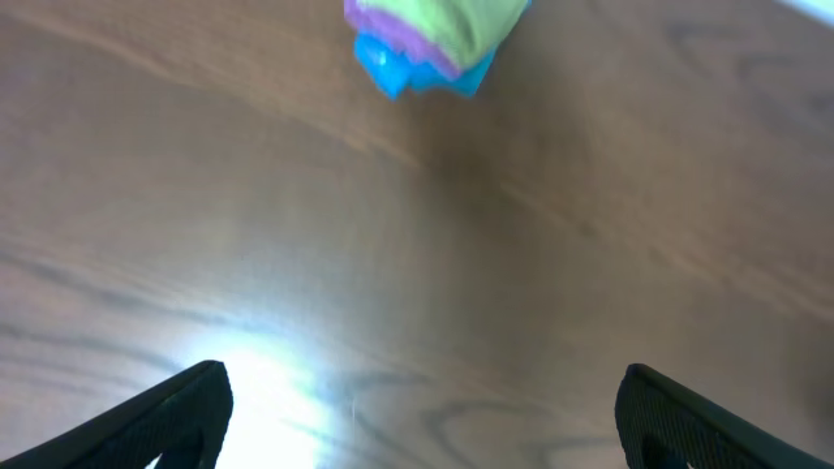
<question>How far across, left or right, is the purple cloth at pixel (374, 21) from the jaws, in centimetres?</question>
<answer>3.5cm to the left</answer>
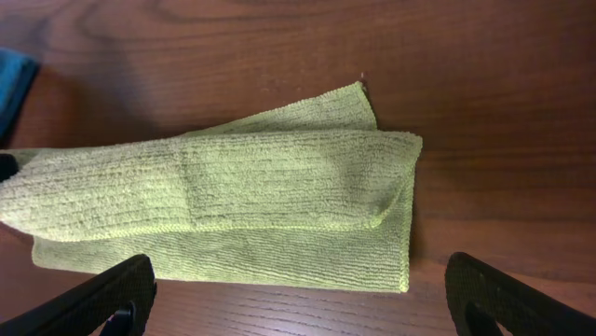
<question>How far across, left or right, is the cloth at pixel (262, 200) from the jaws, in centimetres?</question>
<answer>2.1cm to the left</answer>
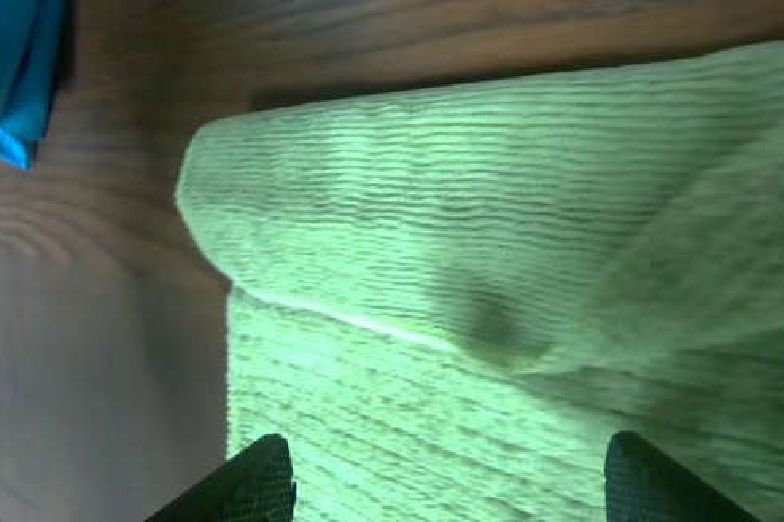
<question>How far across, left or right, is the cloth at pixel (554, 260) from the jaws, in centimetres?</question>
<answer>2.3cm to the right</answer>
